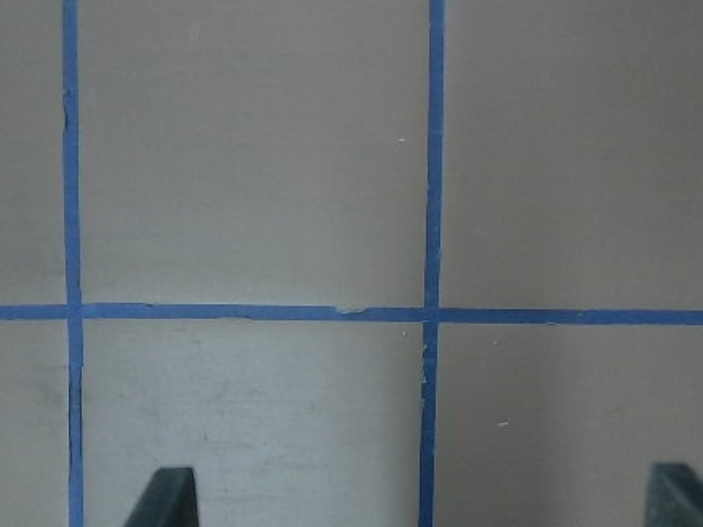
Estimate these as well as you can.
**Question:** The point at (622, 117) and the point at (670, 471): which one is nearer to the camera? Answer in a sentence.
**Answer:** It looks like the point at (670, 471) is nearer.

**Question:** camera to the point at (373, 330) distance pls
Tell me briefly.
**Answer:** Maybe 50.1 cm.

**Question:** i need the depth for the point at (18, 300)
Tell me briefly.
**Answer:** Roughly 50.6 cm from the viewpoint.

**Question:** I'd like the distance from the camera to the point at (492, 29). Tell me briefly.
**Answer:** Somewhere near 49.3 cm.

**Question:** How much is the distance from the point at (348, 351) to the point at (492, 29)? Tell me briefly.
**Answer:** ~23.1 cm

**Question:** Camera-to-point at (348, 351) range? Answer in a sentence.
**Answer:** The camera is 50.2 cm from the point at (348, 351).

